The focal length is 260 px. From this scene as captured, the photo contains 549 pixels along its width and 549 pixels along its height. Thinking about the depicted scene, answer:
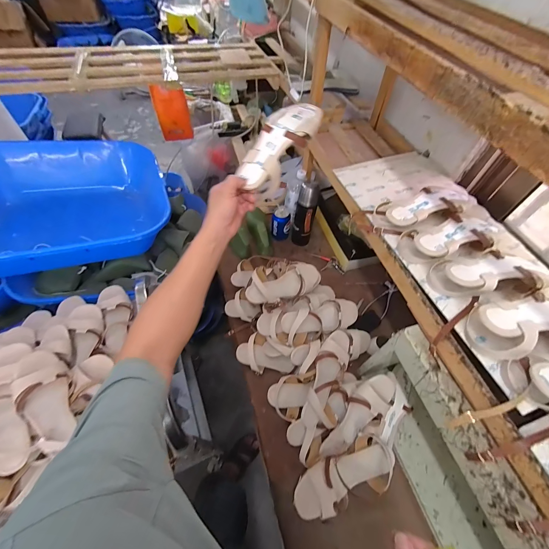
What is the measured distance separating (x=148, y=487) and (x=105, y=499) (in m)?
0.05

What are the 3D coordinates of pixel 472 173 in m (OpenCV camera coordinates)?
(0.506, -0.258, 0.676)

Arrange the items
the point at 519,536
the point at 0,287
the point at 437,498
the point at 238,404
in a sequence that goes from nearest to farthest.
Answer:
the point at 519,536 → the point at 437,498 → the point at 0,287 → the point at 238,404

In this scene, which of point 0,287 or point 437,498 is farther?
point 0,287

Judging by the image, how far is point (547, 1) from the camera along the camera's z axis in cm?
45.2

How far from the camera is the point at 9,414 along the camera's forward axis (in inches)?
19.95

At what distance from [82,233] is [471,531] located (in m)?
1.36

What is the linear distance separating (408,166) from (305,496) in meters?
0.83

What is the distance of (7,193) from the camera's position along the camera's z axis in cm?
90.7

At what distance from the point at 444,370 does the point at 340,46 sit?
118.3 centimetres

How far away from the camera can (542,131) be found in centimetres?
26.1

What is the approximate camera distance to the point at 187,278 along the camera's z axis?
0.42m

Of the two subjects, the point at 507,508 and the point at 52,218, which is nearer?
the point at 507,508

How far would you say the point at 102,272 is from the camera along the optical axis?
862mm

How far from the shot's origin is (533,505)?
36.8 centimetres

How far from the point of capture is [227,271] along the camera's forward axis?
35.85 inches

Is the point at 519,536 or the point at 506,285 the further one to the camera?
the point at 506,285

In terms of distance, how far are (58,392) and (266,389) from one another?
0.45 meters

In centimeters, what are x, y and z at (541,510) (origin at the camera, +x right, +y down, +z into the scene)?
(35.4, 31.2, 34.9)

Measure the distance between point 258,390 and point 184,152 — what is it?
4.667ft

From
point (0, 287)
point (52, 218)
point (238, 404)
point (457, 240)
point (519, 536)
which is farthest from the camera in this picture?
point (238, 404)

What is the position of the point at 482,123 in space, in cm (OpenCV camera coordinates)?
(24.6, -18.0, 31.3)

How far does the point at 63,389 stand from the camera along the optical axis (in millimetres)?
540
